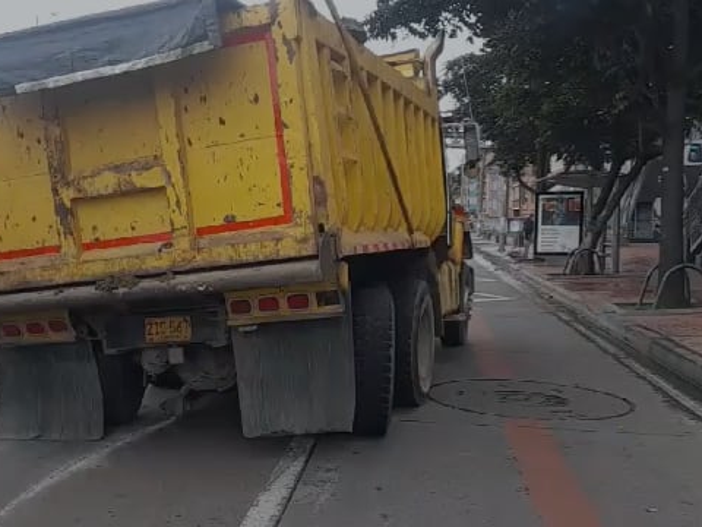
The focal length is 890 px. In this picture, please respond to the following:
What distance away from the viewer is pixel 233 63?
206 inches

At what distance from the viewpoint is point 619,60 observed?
1505cm

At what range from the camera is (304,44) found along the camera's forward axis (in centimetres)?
512

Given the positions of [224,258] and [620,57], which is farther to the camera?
[620,57]

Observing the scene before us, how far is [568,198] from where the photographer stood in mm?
29790

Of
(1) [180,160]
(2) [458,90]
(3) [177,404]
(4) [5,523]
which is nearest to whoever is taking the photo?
(4) [5,523]

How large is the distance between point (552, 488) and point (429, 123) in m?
4.53

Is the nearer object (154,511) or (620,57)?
(154,511)

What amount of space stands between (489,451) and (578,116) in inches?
628

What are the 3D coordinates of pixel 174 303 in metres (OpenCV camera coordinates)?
(-1.14, 0.26, 5.72)

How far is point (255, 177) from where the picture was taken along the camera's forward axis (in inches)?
209

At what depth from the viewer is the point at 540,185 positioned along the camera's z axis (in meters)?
30.4

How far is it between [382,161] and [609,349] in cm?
594

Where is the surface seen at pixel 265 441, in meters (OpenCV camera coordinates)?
(-0.61, 1.26, 6.31)

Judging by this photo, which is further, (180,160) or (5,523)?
(180,160)

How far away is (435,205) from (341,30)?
140 inches

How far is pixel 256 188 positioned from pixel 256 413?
1.50 meters

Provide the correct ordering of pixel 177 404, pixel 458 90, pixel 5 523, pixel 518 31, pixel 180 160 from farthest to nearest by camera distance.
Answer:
pixel 458 90, pixel 518 31, pixel 177 404, pixel 180 160, pixel 5 523

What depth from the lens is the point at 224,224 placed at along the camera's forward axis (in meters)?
5.39

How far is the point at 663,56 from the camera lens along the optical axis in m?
14.8

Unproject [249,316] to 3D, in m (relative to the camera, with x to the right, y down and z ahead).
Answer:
(-0.62, 0.33, 5.44)

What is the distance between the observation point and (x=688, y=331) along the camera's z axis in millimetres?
11510

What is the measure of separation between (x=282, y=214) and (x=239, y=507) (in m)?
1.68
